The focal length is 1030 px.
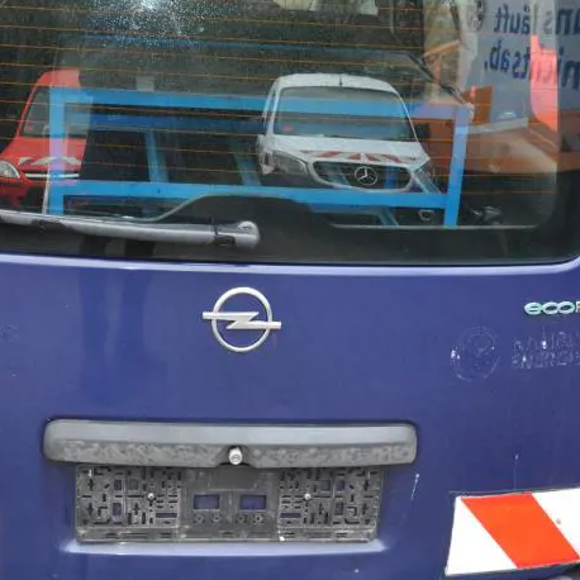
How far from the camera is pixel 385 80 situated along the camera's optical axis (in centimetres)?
207

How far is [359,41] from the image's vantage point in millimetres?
2026

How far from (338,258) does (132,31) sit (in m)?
0.60

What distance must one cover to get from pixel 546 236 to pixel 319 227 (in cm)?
49

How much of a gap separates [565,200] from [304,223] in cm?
56

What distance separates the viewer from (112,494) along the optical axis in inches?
83.6

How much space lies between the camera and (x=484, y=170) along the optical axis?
7.03 ft

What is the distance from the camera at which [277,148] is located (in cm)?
204

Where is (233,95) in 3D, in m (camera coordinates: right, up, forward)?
(-0.11, 0.38, 2.00)

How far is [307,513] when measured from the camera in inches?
86.8

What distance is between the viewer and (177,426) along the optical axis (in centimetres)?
208

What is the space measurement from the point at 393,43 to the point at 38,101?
702 mm

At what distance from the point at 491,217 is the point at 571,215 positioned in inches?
6.9

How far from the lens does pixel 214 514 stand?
217 cm

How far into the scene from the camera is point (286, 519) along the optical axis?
2203 millimetres

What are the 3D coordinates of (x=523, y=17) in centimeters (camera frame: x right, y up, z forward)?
(47, 55, 209)

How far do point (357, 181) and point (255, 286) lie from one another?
0.30 meters

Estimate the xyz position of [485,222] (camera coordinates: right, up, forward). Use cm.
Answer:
(40, 14, 215)
